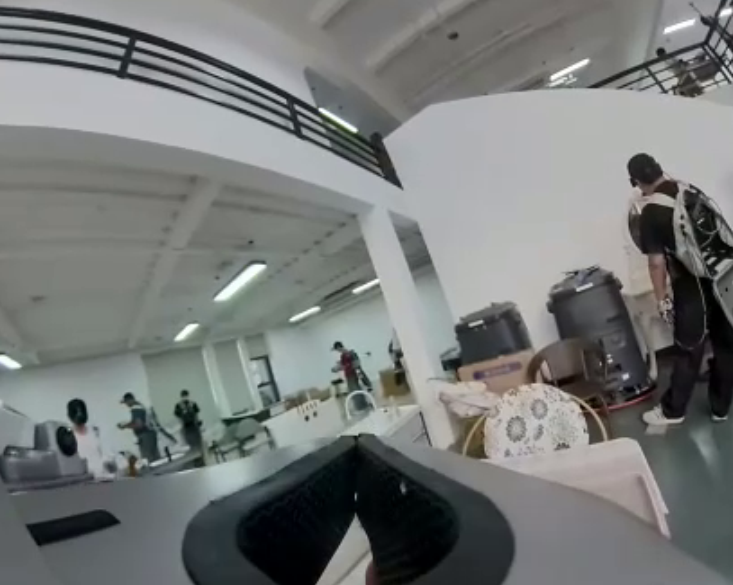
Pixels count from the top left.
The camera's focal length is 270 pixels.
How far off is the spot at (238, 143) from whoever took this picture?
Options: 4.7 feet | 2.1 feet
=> 4.7 feet
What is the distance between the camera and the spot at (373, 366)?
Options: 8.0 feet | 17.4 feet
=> 17.4 feet
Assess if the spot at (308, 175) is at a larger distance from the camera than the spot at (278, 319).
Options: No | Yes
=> No
